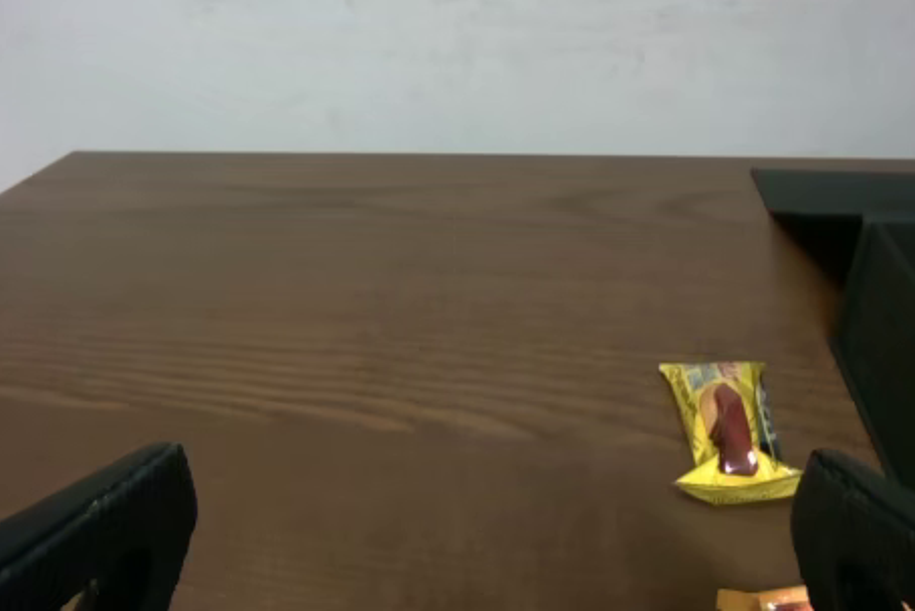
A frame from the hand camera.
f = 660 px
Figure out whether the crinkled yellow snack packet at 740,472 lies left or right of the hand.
right
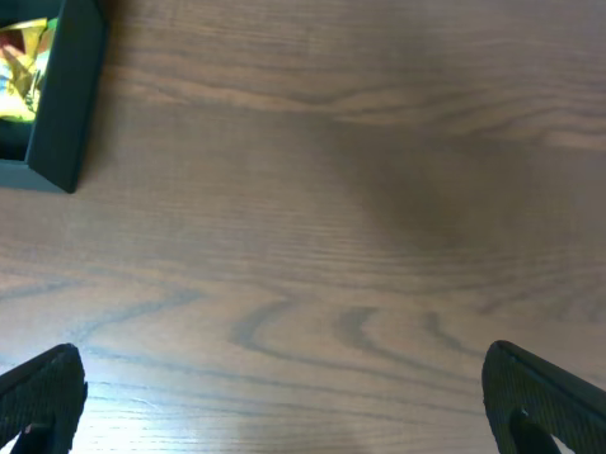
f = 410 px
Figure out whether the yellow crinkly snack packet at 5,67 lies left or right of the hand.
left
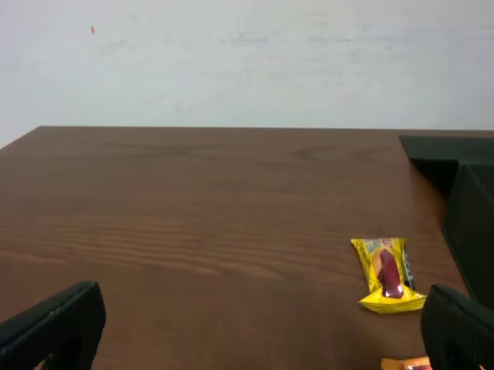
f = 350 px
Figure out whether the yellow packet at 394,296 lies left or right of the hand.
right
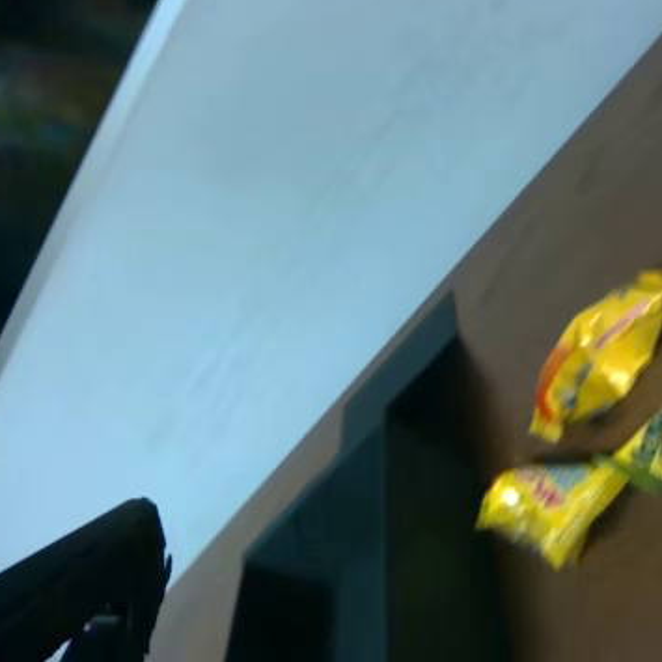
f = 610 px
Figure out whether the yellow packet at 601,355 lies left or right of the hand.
right
